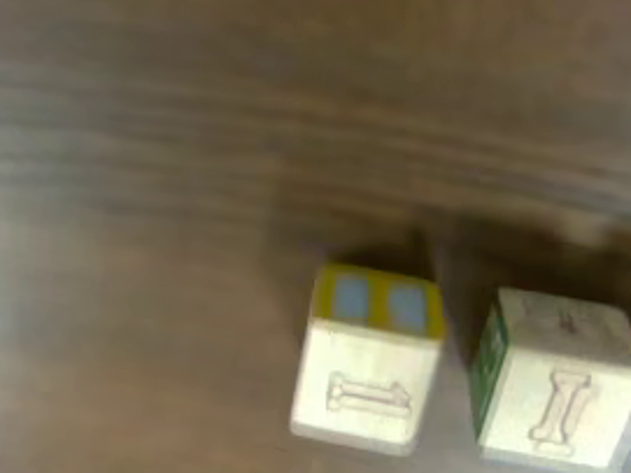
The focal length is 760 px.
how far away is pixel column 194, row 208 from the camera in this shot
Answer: ~201 millimetres.
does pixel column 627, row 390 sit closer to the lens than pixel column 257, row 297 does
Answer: Yes.
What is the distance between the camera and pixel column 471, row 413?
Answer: ~217 millimetres.
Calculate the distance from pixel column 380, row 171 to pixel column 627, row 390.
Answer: ~76 millimetres.
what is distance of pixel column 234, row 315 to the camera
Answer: ~213 millimetres.
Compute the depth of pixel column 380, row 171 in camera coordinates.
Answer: ~192 millimetres.
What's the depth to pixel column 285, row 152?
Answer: ~193 millimetres.
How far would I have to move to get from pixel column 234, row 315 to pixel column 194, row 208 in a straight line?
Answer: ~33 millimetres.
